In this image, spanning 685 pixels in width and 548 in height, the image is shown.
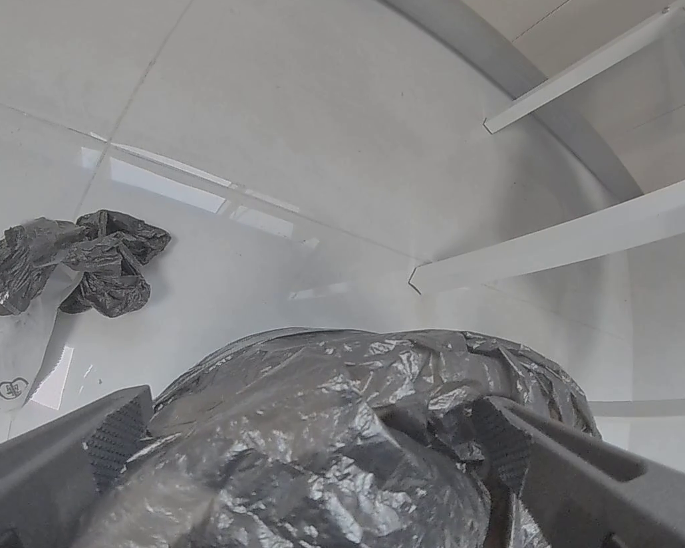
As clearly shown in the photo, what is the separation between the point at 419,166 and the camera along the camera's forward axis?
468 millimetres

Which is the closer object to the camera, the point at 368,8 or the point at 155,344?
the point at 155,344

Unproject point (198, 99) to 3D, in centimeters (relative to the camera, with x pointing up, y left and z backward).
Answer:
(18.2, 15.0, -31.2)

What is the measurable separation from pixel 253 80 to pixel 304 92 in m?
0.066

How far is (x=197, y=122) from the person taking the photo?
30.9cm

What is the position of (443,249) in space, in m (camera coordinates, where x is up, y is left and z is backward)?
(0.031, -0.139, -0.466)

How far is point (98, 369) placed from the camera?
239 millimetres

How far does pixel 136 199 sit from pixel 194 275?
8.9 centimetres

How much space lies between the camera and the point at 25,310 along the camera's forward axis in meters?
0.168

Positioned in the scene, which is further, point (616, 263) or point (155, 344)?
point (616, 263)

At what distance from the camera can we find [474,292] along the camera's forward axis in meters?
0.488

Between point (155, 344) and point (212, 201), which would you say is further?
point (212, 201)

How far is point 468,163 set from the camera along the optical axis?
53.2 centimetres

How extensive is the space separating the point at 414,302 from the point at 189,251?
267mm

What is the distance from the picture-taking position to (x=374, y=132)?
434 millimetres

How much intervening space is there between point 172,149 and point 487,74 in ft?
2.149

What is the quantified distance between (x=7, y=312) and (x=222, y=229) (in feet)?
0.637

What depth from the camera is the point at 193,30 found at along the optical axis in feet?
1.039

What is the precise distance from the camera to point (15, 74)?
8.23 inches

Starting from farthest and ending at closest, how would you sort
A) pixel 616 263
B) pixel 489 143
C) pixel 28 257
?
pixel 616 263
pixel 489 143
pixel 28 257

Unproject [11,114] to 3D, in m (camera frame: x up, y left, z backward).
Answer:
(0.139, 0.305, -0.209)

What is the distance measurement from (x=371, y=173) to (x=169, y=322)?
0.947ft

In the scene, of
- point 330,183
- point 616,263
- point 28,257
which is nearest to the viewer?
point 28,257
